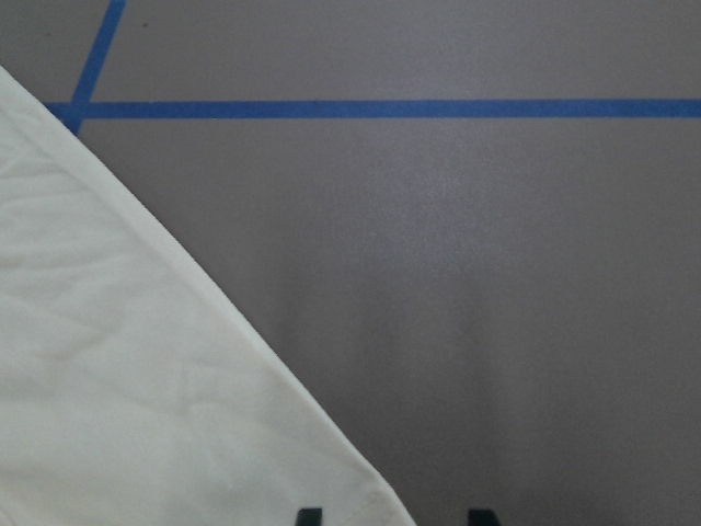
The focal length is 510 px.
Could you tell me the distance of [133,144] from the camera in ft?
0.773

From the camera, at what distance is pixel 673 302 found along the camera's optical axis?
0.184 meters

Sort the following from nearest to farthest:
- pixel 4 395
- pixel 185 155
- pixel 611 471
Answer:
pixel 611 471, pixel 4 395, pixel 185 155

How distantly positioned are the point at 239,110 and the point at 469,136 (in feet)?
0.351

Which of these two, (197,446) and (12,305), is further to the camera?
(12,305)

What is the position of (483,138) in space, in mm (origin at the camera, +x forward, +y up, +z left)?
(220, 53, -57)

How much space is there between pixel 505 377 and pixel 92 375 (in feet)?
0.499

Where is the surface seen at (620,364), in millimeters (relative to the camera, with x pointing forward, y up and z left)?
(177, -36, -94)

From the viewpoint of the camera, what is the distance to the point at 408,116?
9.00 inches

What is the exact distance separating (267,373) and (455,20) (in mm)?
191

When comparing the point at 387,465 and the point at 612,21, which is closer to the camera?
the point at 387,465

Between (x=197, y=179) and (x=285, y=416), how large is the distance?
0.366 ft

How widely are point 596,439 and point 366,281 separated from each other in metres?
0.096

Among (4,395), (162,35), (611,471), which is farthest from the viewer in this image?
(162,35)

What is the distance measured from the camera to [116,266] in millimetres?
209

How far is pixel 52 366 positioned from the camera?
193 mm

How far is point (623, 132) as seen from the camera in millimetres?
216

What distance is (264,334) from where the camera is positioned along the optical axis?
0.631 ft

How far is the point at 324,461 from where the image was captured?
0.563 feet

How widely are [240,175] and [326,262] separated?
0.191 ft

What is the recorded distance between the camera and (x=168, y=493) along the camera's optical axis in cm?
17.1

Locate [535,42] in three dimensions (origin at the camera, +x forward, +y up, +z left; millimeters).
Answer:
(241, 104, -87)

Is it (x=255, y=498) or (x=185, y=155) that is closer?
(x=255, y=498)
